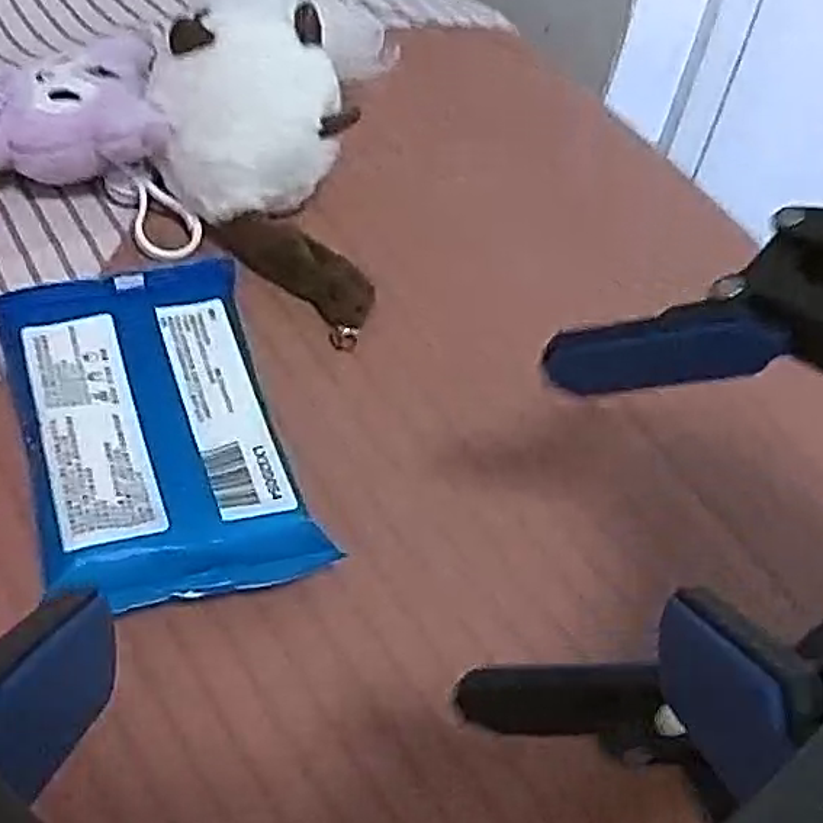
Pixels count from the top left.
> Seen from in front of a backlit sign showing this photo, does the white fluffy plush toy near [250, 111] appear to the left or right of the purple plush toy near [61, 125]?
right
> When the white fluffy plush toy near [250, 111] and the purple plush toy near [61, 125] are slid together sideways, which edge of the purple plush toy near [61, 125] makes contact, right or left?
right
